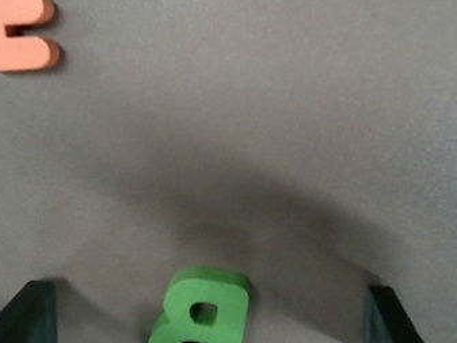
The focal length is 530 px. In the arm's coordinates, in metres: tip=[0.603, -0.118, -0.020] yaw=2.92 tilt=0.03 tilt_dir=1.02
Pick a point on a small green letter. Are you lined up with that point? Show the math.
Small green letter: pixel (195, 339)
Where the gripper would land: (211, 310)
Error right in the image ≈ -0.003 m
Error up in the image ≈ 0.002 m
Image right, in the arm's axes = (cos(yaw), sin(yaw)) = (cos(2.92), sin(2.92)) = (-0.976, 0.220)
Image up, in the arm's axes = (-sin(yaw), cos(yaw)) = (-0.220, -0.976)
Move = error right × image right + error up × image up = -0.003 × (-0.976, 0.220) + 0.002 × (-0.220, -0.976) = (0.002, -0.003) m
New position = tip + move = (0.603, -0.118) + (0.002, -0.003) = (0.605, -0.121) m
Distance to move = √(0.002² + (-0.003)²) = 0.004 m
Lined up (within 0.02 m)? 0.004 < 0.02, so yes
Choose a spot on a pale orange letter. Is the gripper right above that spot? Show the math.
Pale orange letter: pixel (0, 7)
Where the gripper would land: (211, 310)
Error right in the image ≈ -0.048 m
Error up in the image ≈ 0.092 m
Image right, in the arm's axes = (cos(yaw), sin(yaw)) = (cos(2.92), sin(2.92)) = (-0.976, 0.220)
Image up, in the arm's axes = (-sin(yaw), cos(yaw)) = (-0.220, -0.976)
Move = error right × image right + error up × image up = -0.048 × (-0.976, 0.220) + 0.092 × (-0.220, -0.976) = (0.027, -0.100) m
New position = tip + move = (0.603, -0.118) + (0.027, -0.100) = (0.630, -0.218) m
Distance to move = √(0.027² + (-0.100)²) = 0.104 m
Lined up (within 0.02 m)? 0.104 ≥ 0.02, so no
